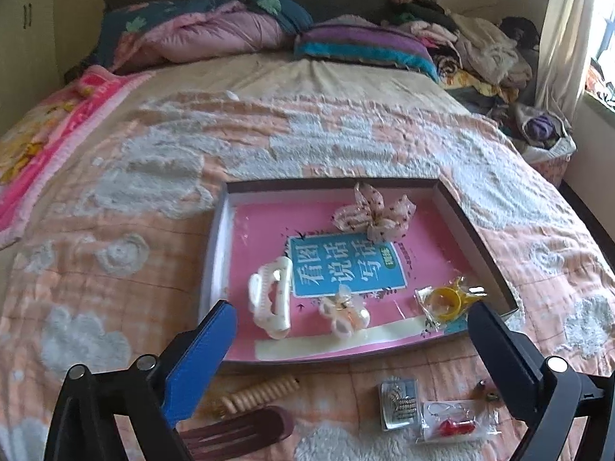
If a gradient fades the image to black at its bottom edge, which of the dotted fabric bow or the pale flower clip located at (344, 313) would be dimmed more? The pale flower clip
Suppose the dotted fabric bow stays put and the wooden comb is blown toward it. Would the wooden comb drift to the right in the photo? Yes
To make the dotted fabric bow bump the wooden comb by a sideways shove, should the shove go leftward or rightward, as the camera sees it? Leftward
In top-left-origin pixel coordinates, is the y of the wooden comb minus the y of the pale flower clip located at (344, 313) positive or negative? Positive
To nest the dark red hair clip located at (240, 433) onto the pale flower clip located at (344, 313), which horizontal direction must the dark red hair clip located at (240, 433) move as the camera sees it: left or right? Right
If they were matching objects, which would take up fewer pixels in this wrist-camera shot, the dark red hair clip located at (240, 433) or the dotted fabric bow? The dotted fabric bow
